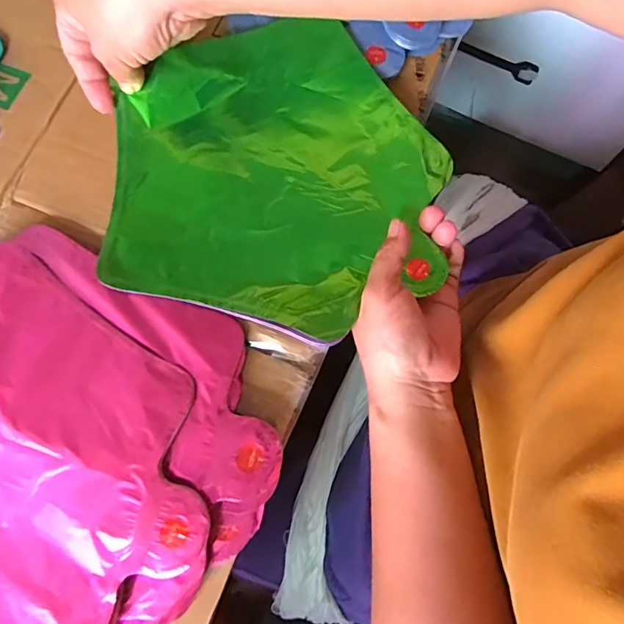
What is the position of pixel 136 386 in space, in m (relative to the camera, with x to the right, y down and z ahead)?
(-0.102, 0.042, 0.302)

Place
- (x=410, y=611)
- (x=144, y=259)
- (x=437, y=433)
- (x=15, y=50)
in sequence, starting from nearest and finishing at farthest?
(x=410, y=611), (x=437, y=433), (x=144, y=259), (x=15, y=50)

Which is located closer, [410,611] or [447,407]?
[410,611]

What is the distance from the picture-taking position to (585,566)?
0.170 metres

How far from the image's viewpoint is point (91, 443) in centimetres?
29.5

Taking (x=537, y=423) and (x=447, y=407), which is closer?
(x=537, y=423)

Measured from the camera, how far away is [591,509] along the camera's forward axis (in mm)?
177

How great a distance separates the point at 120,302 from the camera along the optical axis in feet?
1.036

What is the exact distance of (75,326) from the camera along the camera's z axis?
311 mm

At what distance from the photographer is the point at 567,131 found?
588mm

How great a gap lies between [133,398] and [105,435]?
0.078 ft

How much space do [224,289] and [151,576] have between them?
16.1 cm

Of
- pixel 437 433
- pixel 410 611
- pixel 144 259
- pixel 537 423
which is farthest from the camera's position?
pixel 144 259

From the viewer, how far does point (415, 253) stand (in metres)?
0.323

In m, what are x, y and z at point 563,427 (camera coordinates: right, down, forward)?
(0.111, 0.050, 0.206)

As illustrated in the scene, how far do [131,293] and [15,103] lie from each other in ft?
0.585

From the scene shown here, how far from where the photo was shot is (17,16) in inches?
14.46

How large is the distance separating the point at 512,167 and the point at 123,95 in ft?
2.327

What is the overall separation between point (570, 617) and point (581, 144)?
610 millimetres

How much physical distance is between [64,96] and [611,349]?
38.7cm

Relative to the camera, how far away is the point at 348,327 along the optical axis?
1.005 ft

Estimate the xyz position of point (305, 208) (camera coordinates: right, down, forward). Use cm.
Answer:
(-0.3, -7.4, 32.4)

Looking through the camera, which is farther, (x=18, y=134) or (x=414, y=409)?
(x=18, y=134)
